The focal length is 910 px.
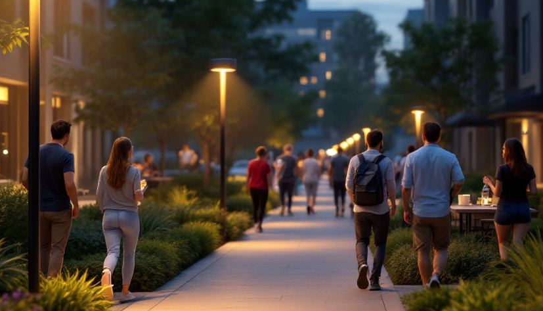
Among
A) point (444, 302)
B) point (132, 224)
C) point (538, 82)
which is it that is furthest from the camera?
point (538, 82)

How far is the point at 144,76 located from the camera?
25.0 meters

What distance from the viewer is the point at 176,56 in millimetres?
31038

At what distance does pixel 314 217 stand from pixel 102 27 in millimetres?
8491

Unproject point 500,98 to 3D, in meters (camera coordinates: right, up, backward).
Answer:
(9.03, 2.26, -36.32)

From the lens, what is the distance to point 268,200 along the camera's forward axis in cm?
3136

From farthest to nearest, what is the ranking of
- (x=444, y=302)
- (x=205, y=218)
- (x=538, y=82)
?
(x=538, y=82) → (x=205, y=218) → (x=444, y=302)

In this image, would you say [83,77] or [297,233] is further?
[83,77]

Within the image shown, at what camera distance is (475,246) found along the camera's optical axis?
1236 centimetres

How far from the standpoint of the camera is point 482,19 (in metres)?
40.3

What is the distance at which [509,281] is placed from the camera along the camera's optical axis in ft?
29.2

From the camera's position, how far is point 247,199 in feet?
85.4

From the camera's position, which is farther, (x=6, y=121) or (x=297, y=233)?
(x=6, y=121)

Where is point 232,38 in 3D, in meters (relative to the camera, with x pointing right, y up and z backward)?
(-1.52, 4.57, -35.36)

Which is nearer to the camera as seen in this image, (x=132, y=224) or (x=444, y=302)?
(x=444, y=302)

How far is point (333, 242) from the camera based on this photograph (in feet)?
57.9

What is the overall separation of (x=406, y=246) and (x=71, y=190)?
17.4 feet

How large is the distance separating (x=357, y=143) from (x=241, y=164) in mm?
17851

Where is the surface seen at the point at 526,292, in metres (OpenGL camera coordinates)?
(2.32, -1.25, -8.45)

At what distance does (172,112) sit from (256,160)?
23.3 feet

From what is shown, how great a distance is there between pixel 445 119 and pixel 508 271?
26105 millimetres

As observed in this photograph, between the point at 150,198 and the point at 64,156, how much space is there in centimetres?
1260

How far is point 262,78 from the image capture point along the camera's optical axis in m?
57.7
